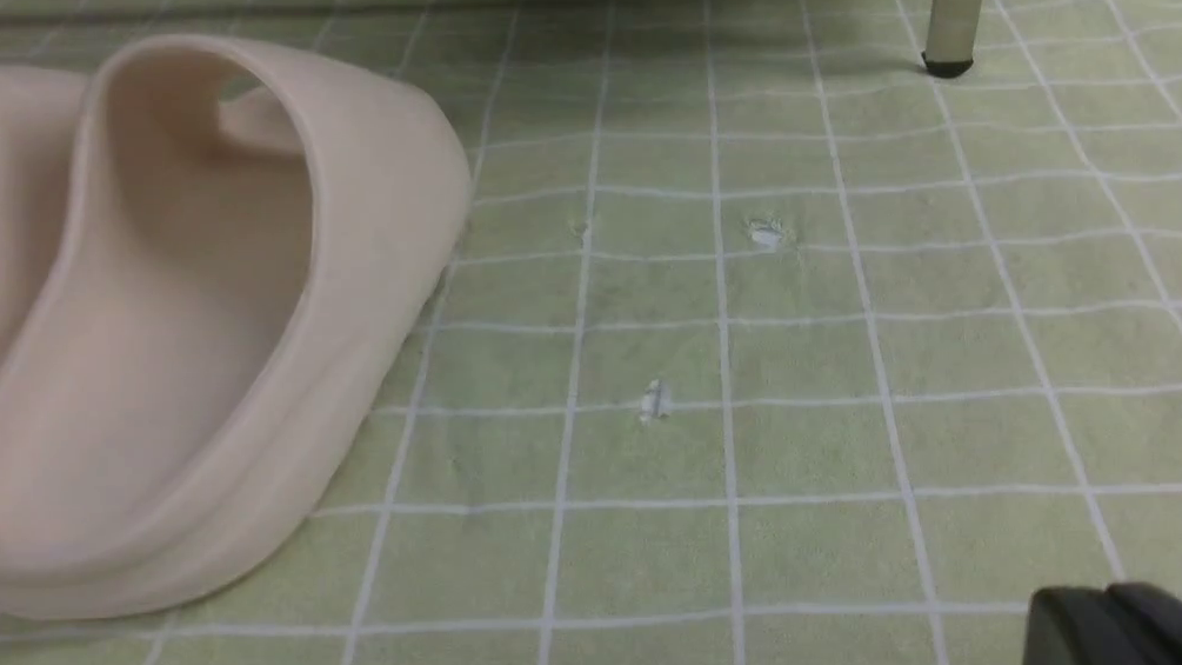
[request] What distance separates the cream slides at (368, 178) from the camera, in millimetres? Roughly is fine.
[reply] 339
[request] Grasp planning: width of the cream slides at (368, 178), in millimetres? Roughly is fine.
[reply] 101
